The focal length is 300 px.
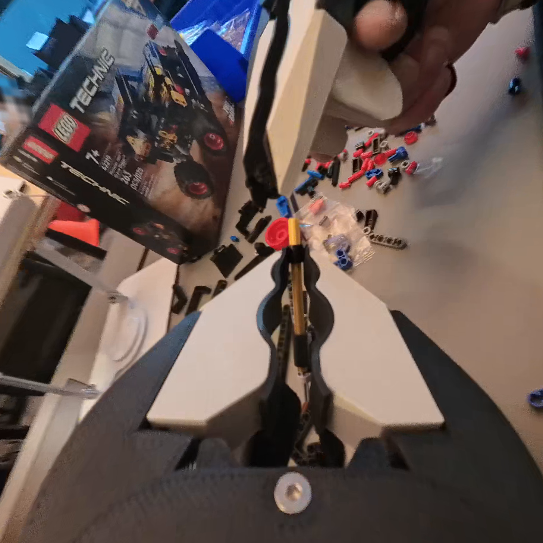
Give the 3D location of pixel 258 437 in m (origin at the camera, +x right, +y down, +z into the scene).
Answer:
(-0.009, 0.125, 0.221)

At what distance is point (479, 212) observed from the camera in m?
0.194

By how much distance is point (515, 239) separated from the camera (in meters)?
0.173

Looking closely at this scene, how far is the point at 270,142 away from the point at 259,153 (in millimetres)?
19

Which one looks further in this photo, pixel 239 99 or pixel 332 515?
pixel 239 99

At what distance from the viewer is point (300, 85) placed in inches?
4.55

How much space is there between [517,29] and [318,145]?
0.221 metres

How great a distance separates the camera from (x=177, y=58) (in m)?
0.404

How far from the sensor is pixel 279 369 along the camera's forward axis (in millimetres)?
238

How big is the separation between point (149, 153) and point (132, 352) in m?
0.240

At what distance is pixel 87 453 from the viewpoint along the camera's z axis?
0.197 feet

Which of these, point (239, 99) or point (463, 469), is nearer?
point (463, 469)

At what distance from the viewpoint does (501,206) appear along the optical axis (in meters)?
0.187

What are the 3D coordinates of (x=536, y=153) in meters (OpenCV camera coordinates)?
(0.174, -0.077, 0.186)

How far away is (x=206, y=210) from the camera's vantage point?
378 millimetres

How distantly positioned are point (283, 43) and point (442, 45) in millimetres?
84

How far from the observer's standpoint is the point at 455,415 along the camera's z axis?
2.37 inches

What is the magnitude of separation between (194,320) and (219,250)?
0.916 ft

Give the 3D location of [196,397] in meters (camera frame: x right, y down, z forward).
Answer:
(-0.017, 0.029, 0.069)

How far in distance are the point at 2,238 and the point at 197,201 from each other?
0.610ft
